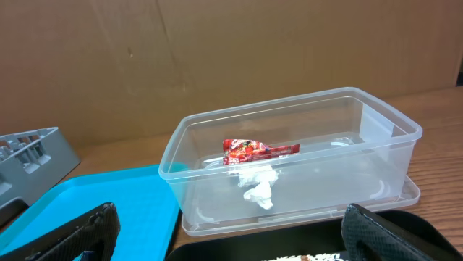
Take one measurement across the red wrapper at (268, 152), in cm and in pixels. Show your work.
Actual span ≈ 12.8 cm
Endpoints: (224, 152), (297, 152)
Span in the image = 297 - 224 = 73 px
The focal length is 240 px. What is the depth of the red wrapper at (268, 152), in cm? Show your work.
Distance = focal length × actual span / span in the image = 240 × 12.8 / 73 = 42.1 cm
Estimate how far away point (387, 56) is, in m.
0.540
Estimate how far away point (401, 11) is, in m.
0.499
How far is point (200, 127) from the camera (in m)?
0.436
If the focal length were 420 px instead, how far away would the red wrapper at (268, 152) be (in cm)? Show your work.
Distance = focal length × actual span / span in the image = 420 × 12.8 / 73 = 73.6 cm
